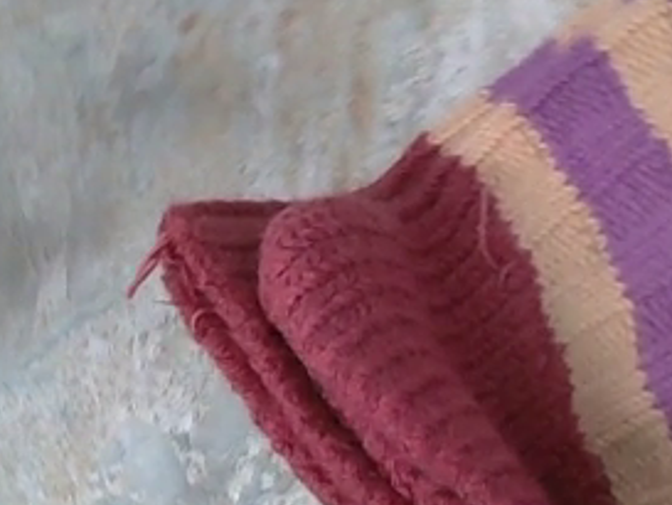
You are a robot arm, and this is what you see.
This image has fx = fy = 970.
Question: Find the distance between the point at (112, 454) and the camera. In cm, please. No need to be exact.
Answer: 17

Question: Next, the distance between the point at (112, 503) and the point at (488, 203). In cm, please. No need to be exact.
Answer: 9

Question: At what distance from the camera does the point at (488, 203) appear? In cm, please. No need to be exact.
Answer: 11

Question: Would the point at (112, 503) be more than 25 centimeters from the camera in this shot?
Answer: No.

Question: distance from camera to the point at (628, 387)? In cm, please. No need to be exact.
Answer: 9

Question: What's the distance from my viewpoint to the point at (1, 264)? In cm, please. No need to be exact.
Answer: 21

